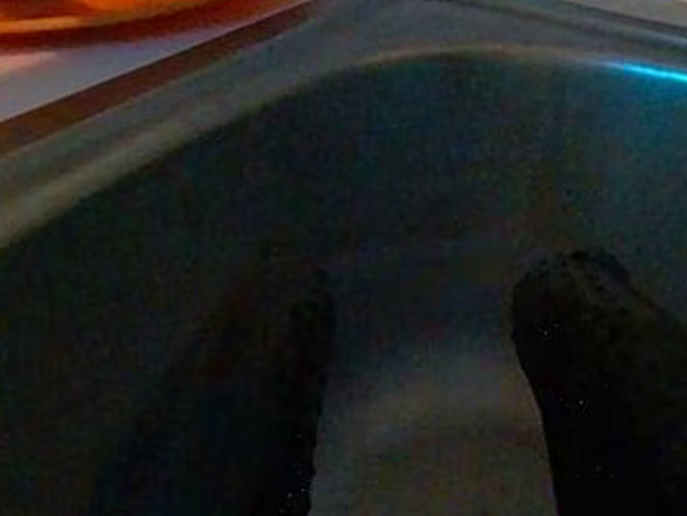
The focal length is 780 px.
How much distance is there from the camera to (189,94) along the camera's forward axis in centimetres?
22.9

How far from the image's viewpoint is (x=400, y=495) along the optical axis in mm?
317

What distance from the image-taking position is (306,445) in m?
0.075

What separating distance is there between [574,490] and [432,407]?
0.261m

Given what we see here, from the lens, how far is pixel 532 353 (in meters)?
0.096

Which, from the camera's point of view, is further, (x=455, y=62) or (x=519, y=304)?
(x=455, y=62)

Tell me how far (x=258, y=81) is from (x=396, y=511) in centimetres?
17.7

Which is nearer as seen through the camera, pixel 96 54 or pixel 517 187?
pixel 96 54

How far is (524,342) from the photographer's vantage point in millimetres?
99

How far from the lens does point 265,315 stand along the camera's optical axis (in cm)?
8.2

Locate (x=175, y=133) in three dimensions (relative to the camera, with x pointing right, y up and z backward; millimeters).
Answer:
(-46, 34, -212)

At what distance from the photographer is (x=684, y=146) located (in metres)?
0.284

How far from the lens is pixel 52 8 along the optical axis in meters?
0.270

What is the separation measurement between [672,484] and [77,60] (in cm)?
22.7

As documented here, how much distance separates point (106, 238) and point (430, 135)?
0.466 feet

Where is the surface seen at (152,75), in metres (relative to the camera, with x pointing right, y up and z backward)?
(-0.059, 0.056, -0.235)

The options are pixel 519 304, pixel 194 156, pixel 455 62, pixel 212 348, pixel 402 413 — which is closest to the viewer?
pixel 212 348

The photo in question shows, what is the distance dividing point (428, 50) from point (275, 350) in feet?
0.734

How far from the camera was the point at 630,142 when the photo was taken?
0.291 meters

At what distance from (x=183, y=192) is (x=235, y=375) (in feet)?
0.487

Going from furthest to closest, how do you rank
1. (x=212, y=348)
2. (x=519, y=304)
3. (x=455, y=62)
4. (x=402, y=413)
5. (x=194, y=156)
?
(x=402, y=413)
(x=455, y=62)
(x=194, y=156)
(x=519, y=304)
(x=212, y=348)

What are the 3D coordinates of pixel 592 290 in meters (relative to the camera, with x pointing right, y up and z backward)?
(0.028, -0.004, -0.087)

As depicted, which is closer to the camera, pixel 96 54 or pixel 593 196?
pixel 96 54
